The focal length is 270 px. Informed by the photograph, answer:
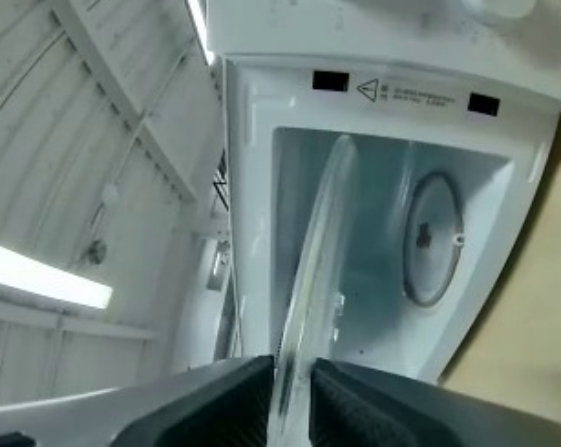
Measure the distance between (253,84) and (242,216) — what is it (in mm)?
97

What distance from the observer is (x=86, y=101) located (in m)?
2.003

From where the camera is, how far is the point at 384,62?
0.447 feet

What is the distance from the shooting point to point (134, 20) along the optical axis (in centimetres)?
229.7

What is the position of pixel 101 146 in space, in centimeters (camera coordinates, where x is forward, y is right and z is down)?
(228.3, -166.2, -70.9)

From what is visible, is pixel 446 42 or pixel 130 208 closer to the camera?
pixel 446 42

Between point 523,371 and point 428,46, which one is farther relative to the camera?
point 523,371

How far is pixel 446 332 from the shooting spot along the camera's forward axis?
0.243 metres

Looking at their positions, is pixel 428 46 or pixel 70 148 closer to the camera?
pixel 428 46

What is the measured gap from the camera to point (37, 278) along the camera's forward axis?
4.475 feet

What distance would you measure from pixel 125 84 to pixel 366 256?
2635 mm

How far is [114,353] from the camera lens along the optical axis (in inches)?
101.69

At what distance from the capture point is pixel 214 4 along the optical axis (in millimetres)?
124

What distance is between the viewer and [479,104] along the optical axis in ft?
0.469

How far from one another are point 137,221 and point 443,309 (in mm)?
3242

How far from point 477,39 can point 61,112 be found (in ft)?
8.488

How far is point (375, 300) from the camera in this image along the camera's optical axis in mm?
417

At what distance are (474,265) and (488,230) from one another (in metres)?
0.034

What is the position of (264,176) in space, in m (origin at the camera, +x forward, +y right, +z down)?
(0.196, -0.012, -0.034)

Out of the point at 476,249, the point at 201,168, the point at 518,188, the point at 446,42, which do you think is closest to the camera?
the point at 446,42

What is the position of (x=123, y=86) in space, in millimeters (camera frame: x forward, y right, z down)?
(2151, -1408, -1218)

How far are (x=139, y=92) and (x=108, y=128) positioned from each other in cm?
61.8

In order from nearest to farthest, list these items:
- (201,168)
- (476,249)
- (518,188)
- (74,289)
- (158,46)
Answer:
(518,188) < (476,249) < (74,289) < (158,46) < (201,168)
